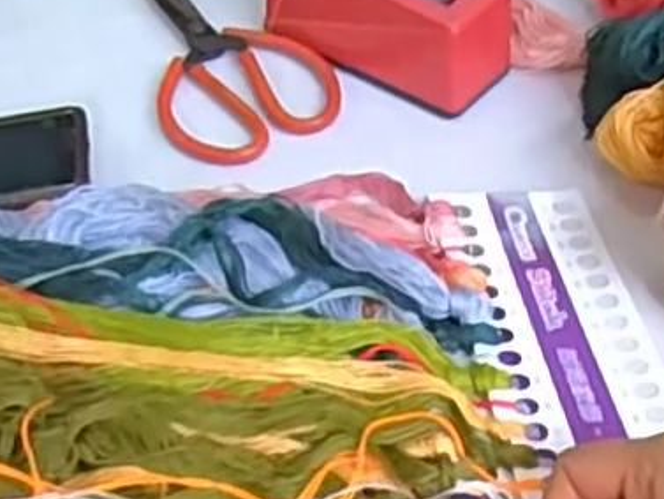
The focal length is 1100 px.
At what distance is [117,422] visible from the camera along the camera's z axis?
0.46 meters

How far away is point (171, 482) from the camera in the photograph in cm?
45.1

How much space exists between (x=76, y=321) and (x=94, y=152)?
167 mm

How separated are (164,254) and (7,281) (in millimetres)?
67

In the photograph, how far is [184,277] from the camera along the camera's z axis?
50.4 centimetres

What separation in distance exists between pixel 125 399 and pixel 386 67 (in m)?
0.26

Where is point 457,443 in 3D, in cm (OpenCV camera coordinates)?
(5.2, 8.0, 45.8)

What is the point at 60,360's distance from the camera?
18.68 inches

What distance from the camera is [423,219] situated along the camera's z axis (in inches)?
21.54

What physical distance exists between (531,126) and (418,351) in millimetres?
188

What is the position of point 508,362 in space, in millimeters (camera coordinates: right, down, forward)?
(80, 51, 497)

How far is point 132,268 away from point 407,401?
0.446 ft

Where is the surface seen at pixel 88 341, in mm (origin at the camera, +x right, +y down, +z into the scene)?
(-102, 38, 480)

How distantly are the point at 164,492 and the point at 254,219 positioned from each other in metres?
0.14

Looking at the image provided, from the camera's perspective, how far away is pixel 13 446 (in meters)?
0.44

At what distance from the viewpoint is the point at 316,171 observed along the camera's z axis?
59.8cm

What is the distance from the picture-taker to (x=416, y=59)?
60.8 centimetres

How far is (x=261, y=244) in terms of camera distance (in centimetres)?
52.1
